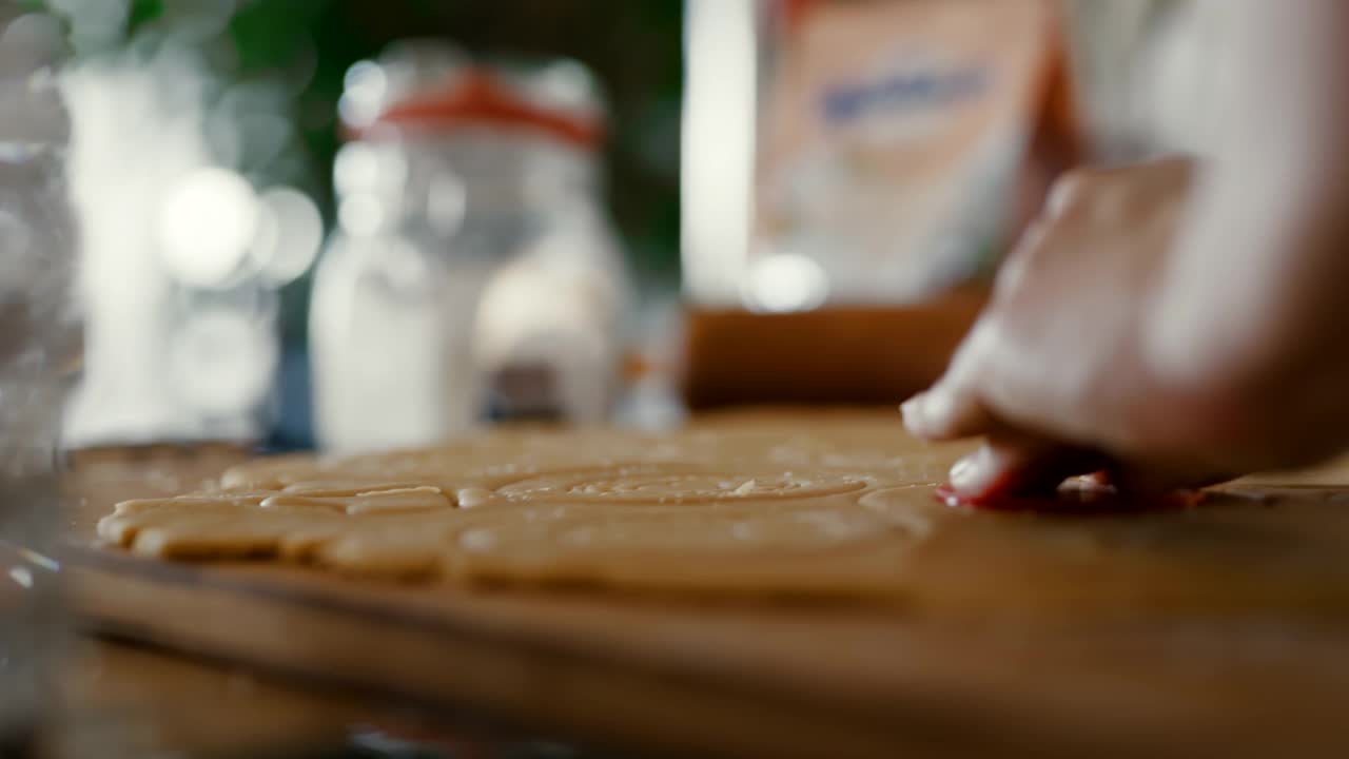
**In the real world, how long is the red lid @ (481, 110), in cm?**
10.5 cm

**5 cm of clearance, enough for the jar with red lid @ (461, 250)? Reply YES or NO.**
NO

